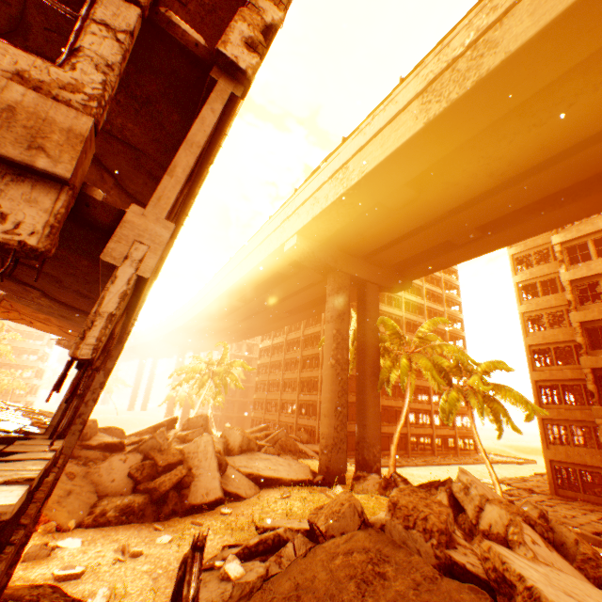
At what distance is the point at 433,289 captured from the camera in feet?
157

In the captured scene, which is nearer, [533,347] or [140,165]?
[140,165]

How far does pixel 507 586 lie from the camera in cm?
418

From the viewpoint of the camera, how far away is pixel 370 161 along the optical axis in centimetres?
1448

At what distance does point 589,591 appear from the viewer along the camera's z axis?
445cm

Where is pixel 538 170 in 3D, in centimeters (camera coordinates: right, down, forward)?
(1095, -601, 1388)

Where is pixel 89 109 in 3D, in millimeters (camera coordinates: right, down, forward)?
(-1940, -1759, 2766)

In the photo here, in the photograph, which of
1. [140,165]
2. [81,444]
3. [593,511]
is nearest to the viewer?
[140,165]

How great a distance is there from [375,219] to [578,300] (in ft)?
54.0

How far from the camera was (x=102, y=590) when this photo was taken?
5750 millimetres

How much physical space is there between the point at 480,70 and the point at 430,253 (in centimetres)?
1322

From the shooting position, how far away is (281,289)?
97.5 feet

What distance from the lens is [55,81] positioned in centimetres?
267

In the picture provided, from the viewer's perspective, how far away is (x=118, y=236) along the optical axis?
9.71 ft

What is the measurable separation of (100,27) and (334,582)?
22.9 ft

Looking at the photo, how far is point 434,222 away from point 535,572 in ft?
56.0

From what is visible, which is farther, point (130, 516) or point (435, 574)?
point (130, 516)

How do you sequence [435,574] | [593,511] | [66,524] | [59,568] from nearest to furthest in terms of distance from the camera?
[435,574] < [59,568] < [66,524] < [593,511]

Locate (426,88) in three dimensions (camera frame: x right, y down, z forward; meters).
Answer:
(5.02, -8.47, 12.02)

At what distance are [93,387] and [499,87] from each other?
1511 cm

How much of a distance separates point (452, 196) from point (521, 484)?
84.6 ft

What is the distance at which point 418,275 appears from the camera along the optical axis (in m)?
24.6

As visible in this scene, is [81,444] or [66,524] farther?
[81,444]
